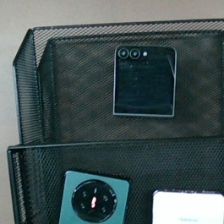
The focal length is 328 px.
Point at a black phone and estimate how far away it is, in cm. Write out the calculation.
Location: (145, 80)
Endpoints: (143, 115), (145, 47)
Span in pixels = sqrt((145 - 143)**2 + (115 - 47)**2) = 68 px
Real span ~ 7.9 cm
Depth = focal length * real span / span in pixels = 328 * 7.9 / 68 = 38.1 cm
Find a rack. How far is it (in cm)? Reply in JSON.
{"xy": [36, 77], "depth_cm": 40.0}
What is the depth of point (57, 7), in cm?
45.4
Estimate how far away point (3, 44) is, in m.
0.463
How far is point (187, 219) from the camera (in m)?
0.339
